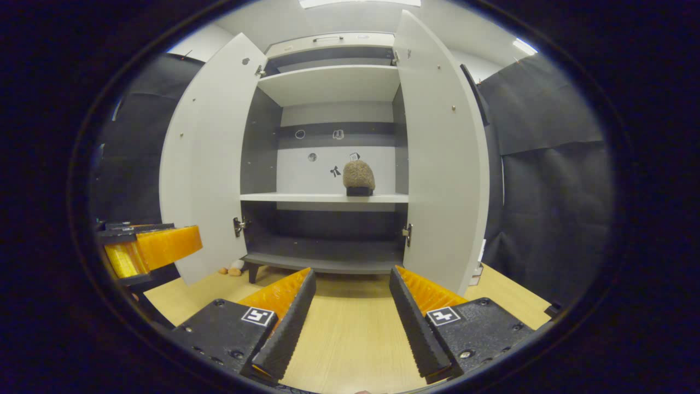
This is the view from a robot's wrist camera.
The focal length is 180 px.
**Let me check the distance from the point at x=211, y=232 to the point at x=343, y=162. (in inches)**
Approx. 21 inches.

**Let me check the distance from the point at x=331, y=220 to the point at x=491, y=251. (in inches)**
Approx. 42 inches.

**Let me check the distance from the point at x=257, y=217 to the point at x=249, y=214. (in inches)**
Approx. 2 inches.

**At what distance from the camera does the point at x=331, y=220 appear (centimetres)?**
Approx. 69 centimetres.

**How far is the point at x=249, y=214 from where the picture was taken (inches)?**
Approx. 19 inches.

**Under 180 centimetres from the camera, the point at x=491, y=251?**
Yep.

